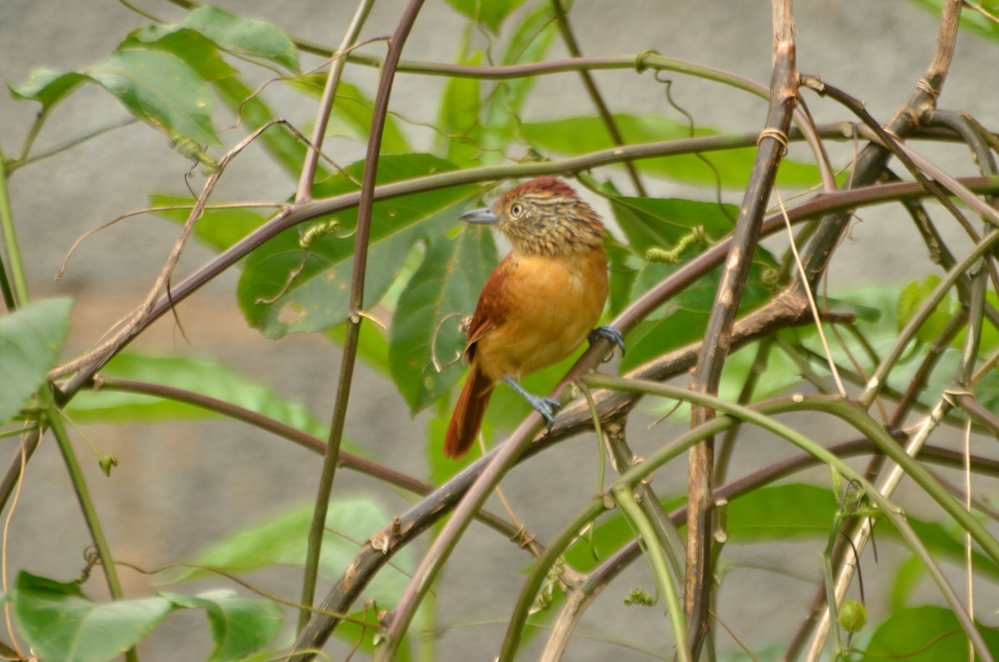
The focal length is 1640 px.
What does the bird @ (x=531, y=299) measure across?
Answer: About 6.3 centimetres
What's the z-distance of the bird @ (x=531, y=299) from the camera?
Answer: About 68.2 centimetres
